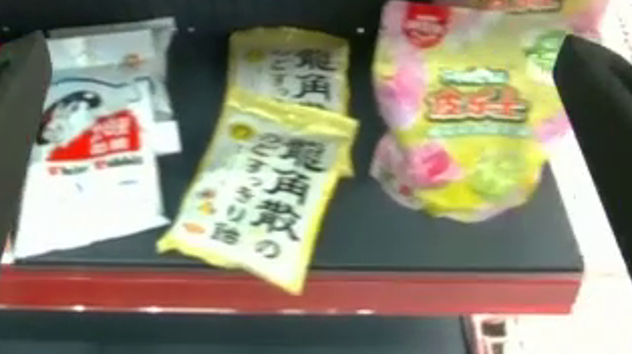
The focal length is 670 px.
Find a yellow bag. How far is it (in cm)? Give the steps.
Position in the image: (272, 169)
Edges: (200, 164), (324, 207)
Size in pixels = √((324 - 200)² + (207 - 164)²) = 131 px
Actual size ≈ 12.3 cm
Depth = focal length · actual size / size in pixels = 670 · 12.3 / 131 = 62.9 cm
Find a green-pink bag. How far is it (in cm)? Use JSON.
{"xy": [482, 109], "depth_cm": 54.7}
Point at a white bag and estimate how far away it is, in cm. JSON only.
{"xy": [97, 137], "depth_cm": 63.3}
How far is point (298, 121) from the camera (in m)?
0.670
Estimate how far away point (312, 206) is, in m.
0.602
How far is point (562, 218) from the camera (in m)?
0.621
